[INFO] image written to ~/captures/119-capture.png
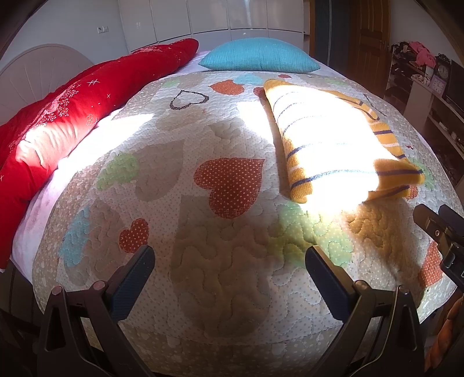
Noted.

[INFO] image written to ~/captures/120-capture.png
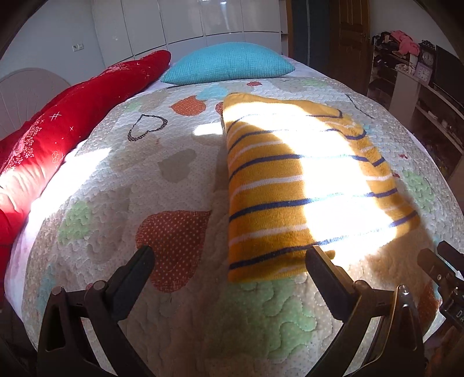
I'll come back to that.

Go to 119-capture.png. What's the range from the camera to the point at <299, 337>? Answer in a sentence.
The distance between the lens and the point at <299, 337> is 0.104 meters.
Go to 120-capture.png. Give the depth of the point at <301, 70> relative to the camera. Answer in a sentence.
Seen from the camera, the point at <301, 70> lies at a depth of 0.634 meters.
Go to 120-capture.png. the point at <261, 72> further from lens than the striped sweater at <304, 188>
yep
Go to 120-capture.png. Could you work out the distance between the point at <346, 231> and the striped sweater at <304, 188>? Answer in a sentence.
The estimated distance from the striped sweater at <304, 188> to the point at <346, 231> is 0.052 meters.
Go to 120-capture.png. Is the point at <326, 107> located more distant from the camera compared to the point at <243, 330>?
yep
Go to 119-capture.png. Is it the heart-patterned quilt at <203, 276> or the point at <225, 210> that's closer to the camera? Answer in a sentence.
The nearer to the camera, of the heart-patterned quilt at <203, 276> and the point at <225, 210>, is the heart-patterned quilt at <203, 276>.
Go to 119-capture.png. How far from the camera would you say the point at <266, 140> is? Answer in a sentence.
From the lens, the point at <266, 140> is about 0.260 meters away.
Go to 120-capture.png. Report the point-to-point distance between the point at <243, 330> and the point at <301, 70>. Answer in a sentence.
The 3D distance between the point at <243, 330> and the point at <301, 70> comes to 0.921 meters.
